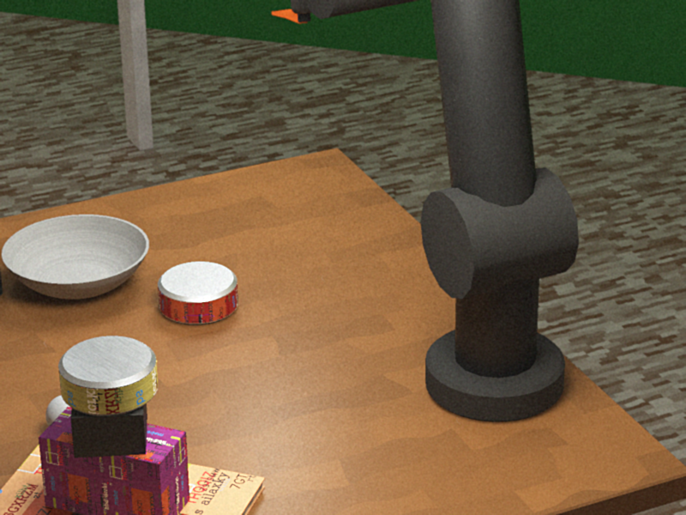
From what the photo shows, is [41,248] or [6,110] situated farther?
[6,110]

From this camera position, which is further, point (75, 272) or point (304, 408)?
point (75, 272)

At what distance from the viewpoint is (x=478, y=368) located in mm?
1911

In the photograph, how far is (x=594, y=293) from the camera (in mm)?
4039

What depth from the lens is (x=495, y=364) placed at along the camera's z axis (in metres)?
1.90

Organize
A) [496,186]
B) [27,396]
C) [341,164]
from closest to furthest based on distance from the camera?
[496,186]
[27,396]
[341,164]

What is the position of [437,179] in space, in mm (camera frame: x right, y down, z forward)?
(219, -179, 4514)

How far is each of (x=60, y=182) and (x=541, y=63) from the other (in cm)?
132.2

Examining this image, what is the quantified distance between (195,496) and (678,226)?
2.68 meters

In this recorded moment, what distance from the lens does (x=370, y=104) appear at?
16.063 feet

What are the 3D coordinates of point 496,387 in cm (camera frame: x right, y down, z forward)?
(14.8, 12.6, 189.5)

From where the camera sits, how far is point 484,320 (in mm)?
1882

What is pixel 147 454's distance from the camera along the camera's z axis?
171.0 centimetres

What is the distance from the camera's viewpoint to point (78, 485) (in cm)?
174.5

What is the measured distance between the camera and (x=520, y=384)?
1.90 meters

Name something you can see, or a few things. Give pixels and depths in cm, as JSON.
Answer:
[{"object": "can", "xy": [197, 293], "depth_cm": 206.6}]

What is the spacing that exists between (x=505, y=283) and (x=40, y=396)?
18.94 inches

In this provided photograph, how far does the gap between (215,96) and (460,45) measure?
319.0 centimetres
